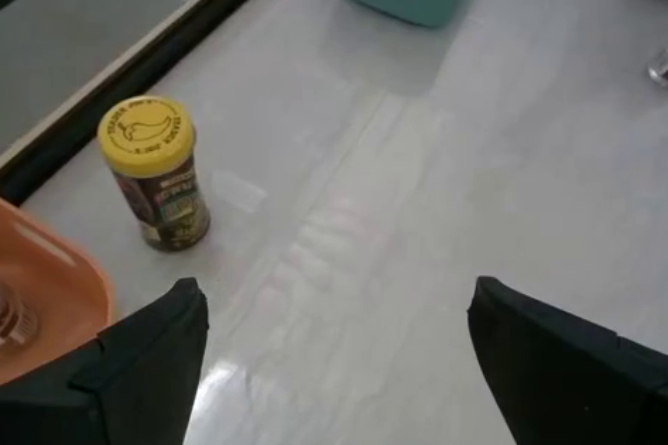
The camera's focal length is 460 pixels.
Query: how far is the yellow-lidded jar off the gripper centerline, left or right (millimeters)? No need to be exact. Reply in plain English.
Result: About 84 mm to the left.
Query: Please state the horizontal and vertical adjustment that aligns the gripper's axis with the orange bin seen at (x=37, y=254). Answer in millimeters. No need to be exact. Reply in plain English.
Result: Shift 170 mm to the left and 59 mm down.
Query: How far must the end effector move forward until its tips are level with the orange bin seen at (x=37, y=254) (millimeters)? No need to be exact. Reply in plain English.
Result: 160 mm ahead.
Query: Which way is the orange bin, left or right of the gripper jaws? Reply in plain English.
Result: I'd say left.
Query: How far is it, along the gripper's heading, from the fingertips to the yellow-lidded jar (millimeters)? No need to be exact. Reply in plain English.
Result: Close to 141 mm.
